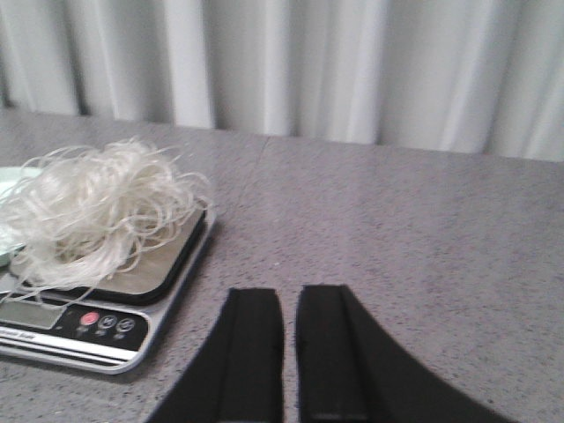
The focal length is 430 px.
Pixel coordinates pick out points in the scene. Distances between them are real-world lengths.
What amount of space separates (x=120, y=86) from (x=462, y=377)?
2.033 ft

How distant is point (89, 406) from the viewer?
0.300 meters

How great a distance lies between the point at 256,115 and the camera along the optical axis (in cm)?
70.3

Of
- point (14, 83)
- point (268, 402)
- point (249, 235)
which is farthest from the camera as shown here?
point (14, 83)

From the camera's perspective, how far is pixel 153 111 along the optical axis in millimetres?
734

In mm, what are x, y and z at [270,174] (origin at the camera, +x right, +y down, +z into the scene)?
(-11, -35, 580)

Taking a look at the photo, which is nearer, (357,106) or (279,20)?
(279,20)

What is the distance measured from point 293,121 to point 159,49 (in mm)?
235

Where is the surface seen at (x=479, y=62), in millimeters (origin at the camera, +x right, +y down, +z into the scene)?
(271, -188, 593)

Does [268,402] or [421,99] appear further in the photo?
[421,99]

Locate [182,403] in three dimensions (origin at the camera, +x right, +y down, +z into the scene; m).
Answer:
(-0.015, 0.031, 0.067)

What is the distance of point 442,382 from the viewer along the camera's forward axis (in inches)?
2.75

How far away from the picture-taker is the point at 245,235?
465 millimetres

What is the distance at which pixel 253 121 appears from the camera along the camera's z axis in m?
0.708

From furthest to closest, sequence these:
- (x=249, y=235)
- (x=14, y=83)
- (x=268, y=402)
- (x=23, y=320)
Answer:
(x=14, y=83), (x=249, y=235), (x=23, y=320), (x=268, y=402)

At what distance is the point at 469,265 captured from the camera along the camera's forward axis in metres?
0.440

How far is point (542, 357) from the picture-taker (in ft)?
1.149

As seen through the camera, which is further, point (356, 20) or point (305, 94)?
point (305, 94)

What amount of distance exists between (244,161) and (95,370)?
1.176 feet

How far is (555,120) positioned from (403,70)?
22.6 centimetres

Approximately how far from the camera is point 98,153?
37.9 centimetres

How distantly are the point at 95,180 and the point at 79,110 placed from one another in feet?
1.505

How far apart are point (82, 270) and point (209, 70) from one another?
15.99 inches
